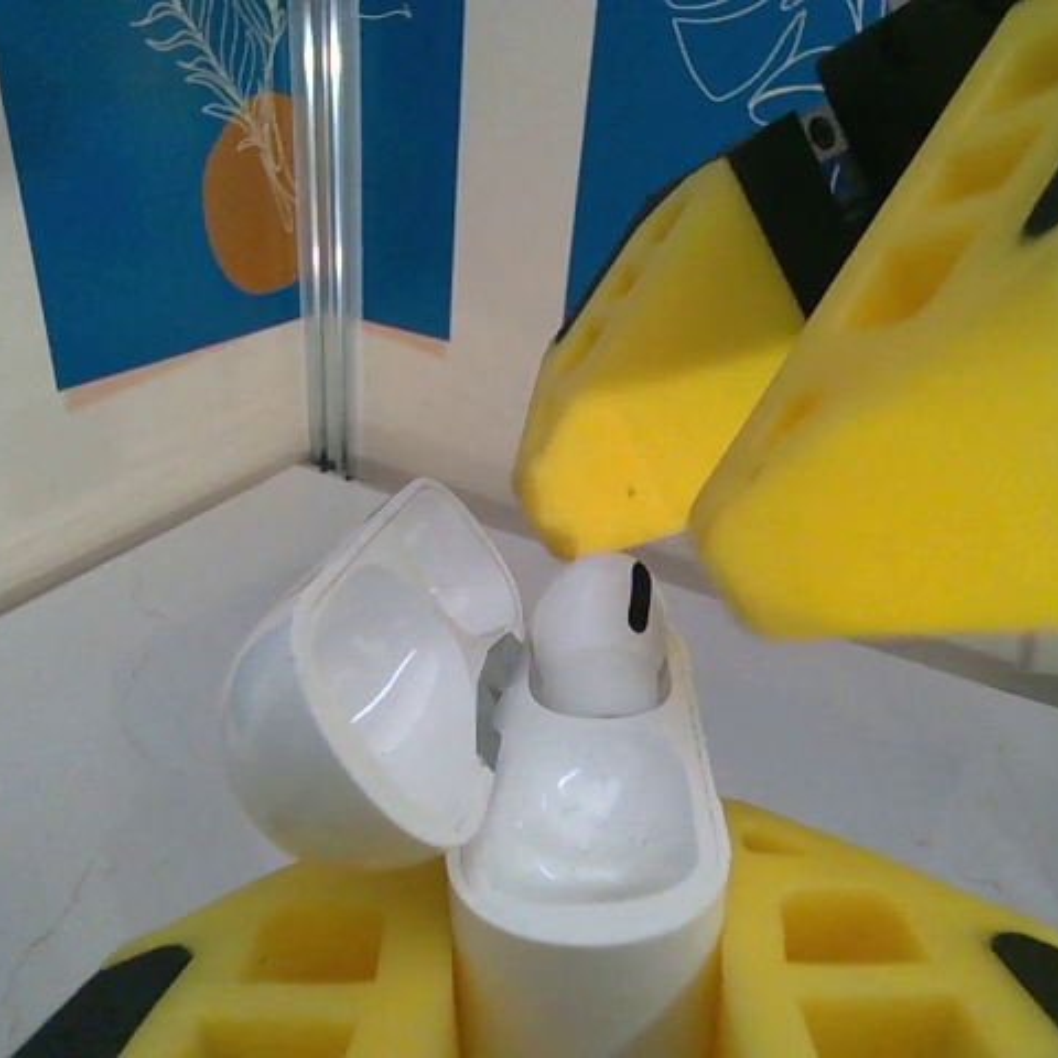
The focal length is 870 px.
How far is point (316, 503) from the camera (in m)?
0.764
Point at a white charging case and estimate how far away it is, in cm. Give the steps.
Position in the image: (587, 849)
Edge pixels: (318, 573), (709, 992)
Apparent span = sqrt((709 - 318)**2 + (992 - 573)**2) = 573 px
Actual span ~ 4.6 cm
Distance from the camera = focal length * actual span / apparent span = 870 * 4.6 / 573 = 7.0 cm
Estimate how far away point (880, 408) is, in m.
0.066
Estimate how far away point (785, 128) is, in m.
0.133
